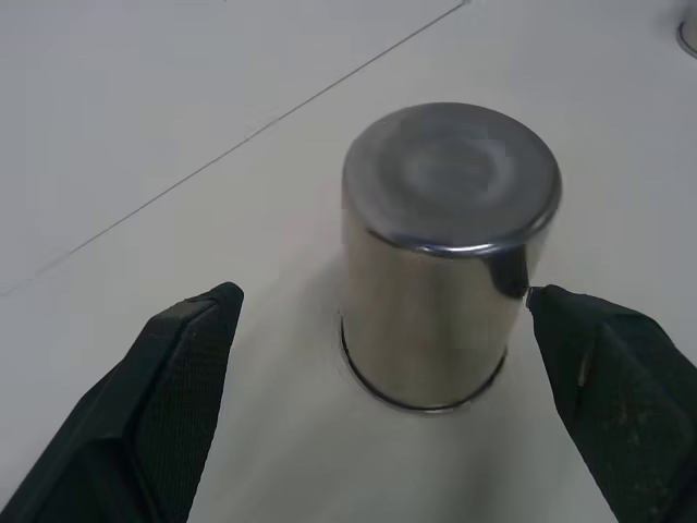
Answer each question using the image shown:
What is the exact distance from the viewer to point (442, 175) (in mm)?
98

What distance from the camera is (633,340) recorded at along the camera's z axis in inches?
2.62

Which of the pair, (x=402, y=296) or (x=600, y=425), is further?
(x=402, y=296)

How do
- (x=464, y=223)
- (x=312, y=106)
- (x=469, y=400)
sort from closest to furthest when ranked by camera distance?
1. (x=464, y=223)
2. (x=469, y=400)
3. (x=312, y=106)

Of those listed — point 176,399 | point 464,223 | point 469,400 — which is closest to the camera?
point 176,399

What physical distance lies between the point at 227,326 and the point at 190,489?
3.3cm

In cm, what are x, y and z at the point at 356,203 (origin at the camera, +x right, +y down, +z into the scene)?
(0.2, -1.3, 9.7)

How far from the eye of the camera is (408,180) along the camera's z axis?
0.098 m

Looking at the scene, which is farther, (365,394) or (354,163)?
(365,394)

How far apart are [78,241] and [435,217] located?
6.78 inches

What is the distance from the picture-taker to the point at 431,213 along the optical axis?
9.3 centimetres

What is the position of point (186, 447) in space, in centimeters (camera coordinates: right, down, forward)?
(-2.6, 3.0, 6.9)

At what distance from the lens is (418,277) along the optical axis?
0.095 meters

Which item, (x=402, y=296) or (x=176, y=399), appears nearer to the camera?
(x=176, y=399)

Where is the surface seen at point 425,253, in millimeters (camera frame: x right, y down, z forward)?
(16, -2, 89)

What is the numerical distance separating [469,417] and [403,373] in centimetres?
2.9

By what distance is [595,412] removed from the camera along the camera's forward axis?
0.073 metres

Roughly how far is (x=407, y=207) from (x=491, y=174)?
0.022 meters

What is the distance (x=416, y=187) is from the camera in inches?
3.80

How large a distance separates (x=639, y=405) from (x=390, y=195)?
0.196 feet

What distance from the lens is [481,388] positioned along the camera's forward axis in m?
0.139

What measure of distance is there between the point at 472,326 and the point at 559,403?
28mm

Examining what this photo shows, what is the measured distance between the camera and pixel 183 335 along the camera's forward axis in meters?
0.071
